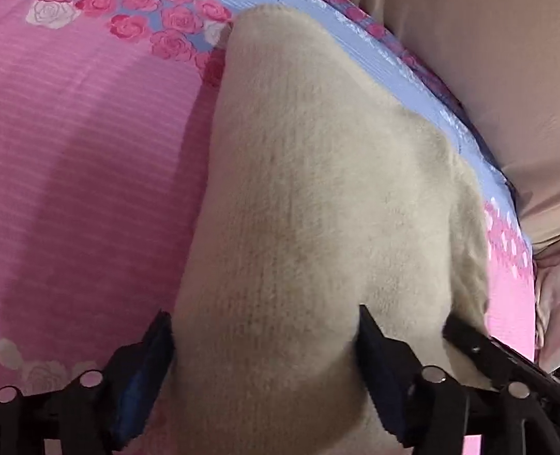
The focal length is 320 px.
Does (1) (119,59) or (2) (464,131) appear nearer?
(1) (119,59)

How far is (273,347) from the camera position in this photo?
9.2 cm

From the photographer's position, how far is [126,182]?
5.33 inches

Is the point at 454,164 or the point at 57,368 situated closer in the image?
the point at 57,368

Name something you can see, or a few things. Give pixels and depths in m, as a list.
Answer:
- cream knitted garment (312, 215): 0.111 m
- pink rose-patterned bedsheet (1, 153): 0.099 m

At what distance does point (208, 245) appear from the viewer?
10.7 cm

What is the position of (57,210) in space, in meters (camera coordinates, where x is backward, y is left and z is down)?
(-0.111, 0.094, -0.008)

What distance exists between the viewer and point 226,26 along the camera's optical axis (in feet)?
0.711

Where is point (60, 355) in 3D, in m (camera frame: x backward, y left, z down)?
(-0.095, 0.085, 0.050)

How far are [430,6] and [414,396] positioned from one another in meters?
0.490

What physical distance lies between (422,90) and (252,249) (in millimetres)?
479

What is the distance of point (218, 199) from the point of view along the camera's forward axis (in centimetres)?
11.4

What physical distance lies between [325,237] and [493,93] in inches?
21.00

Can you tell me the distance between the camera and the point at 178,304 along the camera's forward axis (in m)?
0.104

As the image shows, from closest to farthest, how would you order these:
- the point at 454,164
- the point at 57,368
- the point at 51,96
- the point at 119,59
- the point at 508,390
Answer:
the point at 508,390 < the point at 57,368 < the point at 51,96 < the point at 119,59 < the point at 454,164

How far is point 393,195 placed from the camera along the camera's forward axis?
0.507ft

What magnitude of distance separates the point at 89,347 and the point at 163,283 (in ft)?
0.145

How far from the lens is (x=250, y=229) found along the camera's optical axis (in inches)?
4.11
